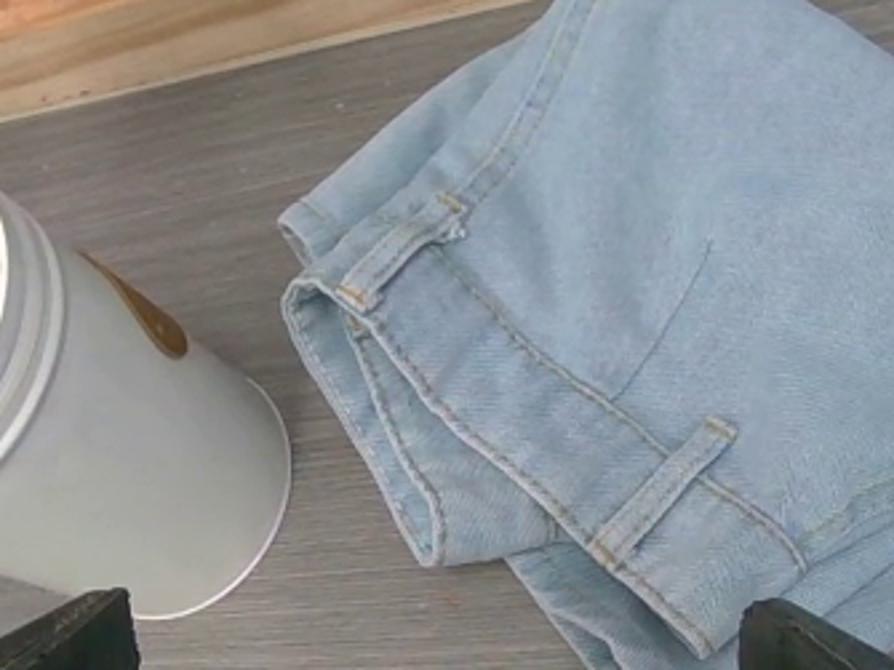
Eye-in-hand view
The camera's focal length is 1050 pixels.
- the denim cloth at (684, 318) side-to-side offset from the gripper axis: right by 80 millimetres
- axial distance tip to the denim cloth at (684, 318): 184 millimetres
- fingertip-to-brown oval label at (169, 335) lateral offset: left by 89 millimetres
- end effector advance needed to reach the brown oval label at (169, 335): 176 millimetres
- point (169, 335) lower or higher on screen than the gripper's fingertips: higher
